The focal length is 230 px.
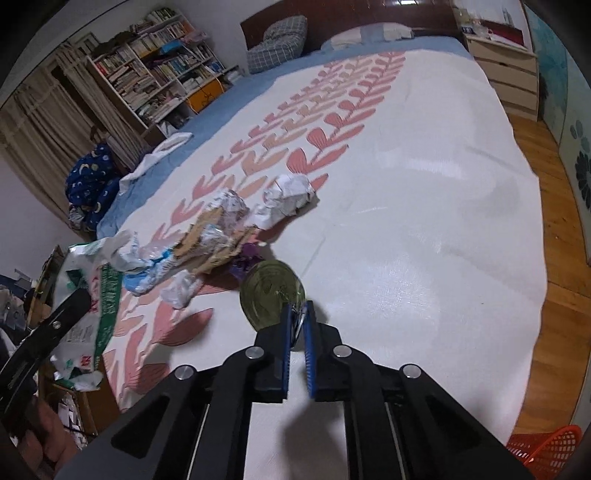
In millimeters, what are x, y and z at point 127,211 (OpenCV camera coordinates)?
(-664, -168, 710)

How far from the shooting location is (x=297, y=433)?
0.349 ft

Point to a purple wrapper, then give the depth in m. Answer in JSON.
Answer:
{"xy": [246, 259], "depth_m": 0.188}

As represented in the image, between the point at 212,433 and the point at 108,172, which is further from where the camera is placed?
the point at 108,172

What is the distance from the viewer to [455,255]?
138 millimetres

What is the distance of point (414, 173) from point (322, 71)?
759 mm

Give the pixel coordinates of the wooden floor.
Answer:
[554,229]

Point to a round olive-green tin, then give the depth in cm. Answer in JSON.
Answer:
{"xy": [272, 295], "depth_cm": 13.7}

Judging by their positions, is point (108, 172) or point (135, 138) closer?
point (108, 172)

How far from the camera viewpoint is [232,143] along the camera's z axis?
0.532 m

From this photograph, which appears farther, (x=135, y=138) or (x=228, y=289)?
(x=135, y=138)

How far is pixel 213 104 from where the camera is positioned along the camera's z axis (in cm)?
128.6

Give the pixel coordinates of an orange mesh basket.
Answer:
(547,447)

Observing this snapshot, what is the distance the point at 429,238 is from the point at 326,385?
0.464ft

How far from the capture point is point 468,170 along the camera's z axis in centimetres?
17.3

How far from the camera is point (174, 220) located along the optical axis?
0.410 m

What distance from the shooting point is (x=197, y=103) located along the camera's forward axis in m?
1.662

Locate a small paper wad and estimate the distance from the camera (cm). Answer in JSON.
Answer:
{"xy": [181, 290], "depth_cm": 22.4}

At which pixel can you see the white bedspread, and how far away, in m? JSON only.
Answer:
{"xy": [406, 222], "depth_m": 0.173}

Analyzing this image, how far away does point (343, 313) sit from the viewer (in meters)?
0.148

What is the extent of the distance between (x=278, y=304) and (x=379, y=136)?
0.273 meters

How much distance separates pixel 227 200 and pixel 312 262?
0.571ft

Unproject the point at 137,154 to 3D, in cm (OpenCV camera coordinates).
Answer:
(-160.5, -100.8, 174.0)
